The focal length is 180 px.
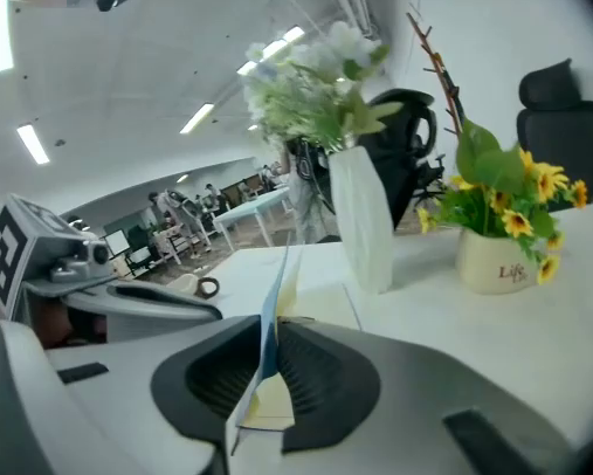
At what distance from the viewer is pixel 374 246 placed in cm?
22.3

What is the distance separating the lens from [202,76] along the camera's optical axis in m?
2.506

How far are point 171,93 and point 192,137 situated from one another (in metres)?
1.579

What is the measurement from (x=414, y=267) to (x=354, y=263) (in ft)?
0.414

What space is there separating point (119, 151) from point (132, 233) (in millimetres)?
2059

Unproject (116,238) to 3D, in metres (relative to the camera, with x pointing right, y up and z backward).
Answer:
(-3.340, -0.059, -2.302)

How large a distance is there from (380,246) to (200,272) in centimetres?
296.5

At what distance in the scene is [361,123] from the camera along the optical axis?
0.603 ft

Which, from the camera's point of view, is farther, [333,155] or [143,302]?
[333,155]

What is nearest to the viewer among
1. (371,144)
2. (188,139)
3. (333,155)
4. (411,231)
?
(333,155)

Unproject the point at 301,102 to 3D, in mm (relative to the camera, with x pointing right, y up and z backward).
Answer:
(9, 134, -150)

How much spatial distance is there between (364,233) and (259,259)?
1.189 feet

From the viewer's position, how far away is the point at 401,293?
246mm

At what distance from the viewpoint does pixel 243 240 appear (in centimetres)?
347.3

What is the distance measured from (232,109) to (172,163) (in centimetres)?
228.5

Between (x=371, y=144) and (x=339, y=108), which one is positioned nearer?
(x=339, y=108)

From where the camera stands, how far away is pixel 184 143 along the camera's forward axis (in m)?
3.886

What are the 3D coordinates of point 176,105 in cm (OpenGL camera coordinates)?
(-281.1, 320.0, -299.4)

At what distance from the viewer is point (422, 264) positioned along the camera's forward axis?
280 millimetres

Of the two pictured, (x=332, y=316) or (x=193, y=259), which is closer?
(x=332, y=316)

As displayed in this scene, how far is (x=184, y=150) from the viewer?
3.931m

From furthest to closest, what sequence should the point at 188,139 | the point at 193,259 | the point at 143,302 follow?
the point at 188,139 → the point at 193,259 → the point at 143,302

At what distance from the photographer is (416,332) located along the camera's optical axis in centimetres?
18.1
